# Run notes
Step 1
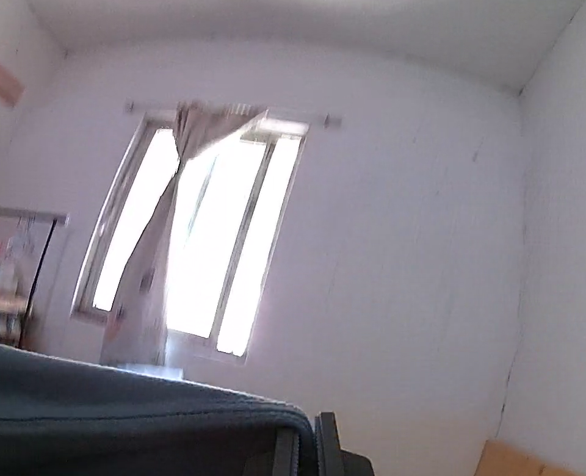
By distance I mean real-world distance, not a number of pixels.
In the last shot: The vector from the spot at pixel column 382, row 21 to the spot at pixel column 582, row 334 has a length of 1.8 m.
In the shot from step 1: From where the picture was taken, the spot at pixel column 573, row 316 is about 1.1 m away.
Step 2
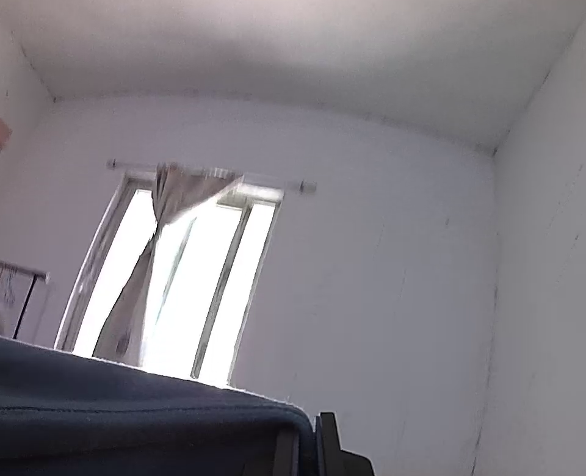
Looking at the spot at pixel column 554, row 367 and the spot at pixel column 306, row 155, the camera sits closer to the spot at pixel column 554, row 367.
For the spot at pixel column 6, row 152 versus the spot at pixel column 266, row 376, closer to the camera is the spot at pixel column 266, row 376.
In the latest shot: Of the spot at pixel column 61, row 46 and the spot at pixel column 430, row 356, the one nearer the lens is the spot at pixel column 430, row 356.
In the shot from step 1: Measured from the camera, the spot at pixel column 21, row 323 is 1.5 m away.
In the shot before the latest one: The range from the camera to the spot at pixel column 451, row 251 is 1.6 m.
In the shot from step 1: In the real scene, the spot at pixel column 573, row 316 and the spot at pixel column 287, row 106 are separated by 1.7 m, point to point.
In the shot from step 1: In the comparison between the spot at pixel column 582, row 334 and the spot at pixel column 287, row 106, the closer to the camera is the spot at pixel column 582, row 334.
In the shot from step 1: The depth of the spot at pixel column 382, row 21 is 1.8 m.
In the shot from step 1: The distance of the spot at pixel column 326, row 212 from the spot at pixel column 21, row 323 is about 1.6 m.
